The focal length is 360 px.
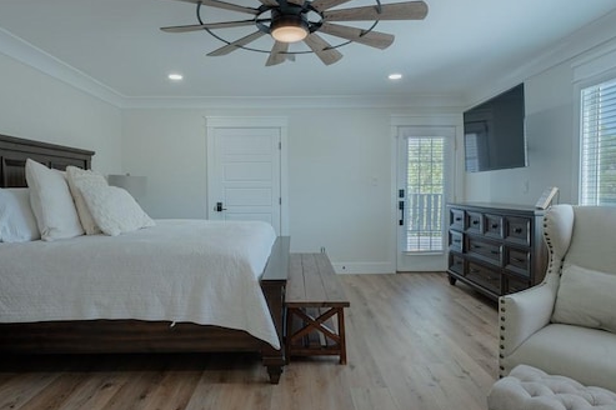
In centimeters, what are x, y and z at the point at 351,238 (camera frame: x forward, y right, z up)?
(496, 60, -46)

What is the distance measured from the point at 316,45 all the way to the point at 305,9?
412 millimetres

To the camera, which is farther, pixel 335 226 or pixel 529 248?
pixel 335 226

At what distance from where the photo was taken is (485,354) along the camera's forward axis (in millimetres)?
2572

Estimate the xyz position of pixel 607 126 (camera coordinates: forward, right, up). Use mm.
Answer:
(2889, 2334, 611)

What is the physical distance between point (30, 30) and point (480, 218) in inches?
171

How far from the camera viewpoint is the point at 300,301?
7.50 ft

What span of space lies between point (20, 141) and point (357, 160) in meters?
3.71

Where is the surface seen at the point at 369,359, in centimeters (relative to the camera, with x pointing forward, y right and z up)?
(247, 42, -106)

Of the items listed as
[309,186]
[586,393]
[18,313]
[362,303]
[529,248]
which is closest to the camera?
[586,393]

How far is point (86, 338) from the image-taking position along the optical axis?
7.00 feet

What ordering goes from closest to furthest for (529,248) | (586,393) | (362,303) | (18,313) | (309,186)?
(586,393) < (18,313) < (529,248) < (362,303) < (309,186)

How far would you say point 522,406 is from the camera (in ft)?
4.49

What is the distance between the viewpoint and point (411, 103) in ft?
16.1

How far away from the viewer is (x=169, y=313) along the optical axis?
82.7 inches

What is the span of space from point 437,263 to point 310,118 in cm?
268

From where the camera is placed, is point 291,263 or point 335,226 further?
point 335,226

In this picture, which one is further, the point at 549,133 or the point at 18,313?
the point at 549,133

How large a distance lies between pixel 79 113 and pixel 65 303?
8.58ft

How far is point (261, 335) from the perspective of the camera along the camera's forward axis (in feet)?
6.85

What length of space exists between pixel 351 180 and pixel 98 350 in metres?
3.60

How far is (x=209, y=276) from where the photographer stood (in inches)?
82.7

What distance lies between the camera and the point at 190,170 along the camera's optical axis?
481cm
